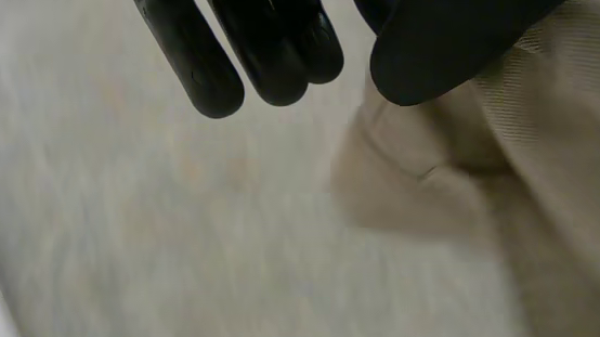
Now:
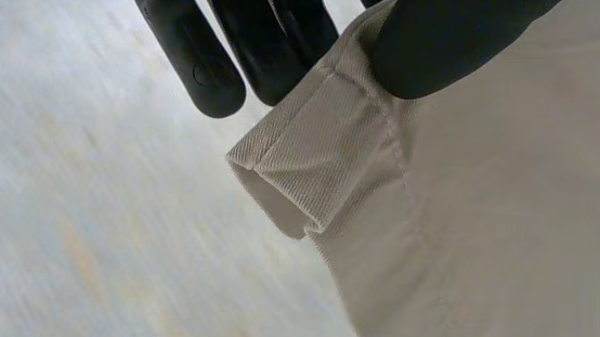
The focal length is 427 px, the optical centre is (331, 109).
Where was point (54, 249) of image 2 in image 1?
[86, 87]
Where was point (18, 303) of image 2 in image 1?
[60, 127]
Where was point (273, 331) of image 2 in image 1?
[269, 170]
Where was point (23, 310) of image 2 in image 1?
[64, 132]
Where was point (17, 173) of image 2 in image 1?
[52, 19]
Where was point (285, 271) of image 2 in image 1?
[284, 123]
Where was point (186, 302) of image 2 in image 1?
[197, 140]
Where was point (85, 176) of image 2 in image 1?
[110, 26]
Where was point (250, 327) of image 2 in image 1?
[250, 165]
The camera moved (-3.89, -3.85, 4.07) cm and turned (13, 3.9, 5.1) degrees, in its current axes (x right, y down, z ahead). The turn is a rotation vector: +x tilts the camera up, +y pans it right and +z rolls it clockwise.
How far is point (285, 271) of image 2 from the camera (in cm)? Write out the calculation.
Same point in image 1: (284, 123)
Lens distortion: small
With the camera's turn undone = (284, 123) rotated by (-13, -3.9, -5.1) degrees = (258, 229)
Disparity in y = 229 − 271 = -42 px
Pixels from centre = 229 − 109 = 120 px
Depth = (focal length × move down − pixels from centre × move ahead) ÷ disparity = (427 × (-3.85) − 120 × 4.07) ÷ (-42) = (-1643.95 − 488.4) ÷ (-42) = -2132.35 ÷ (-42) = 50.8 cm
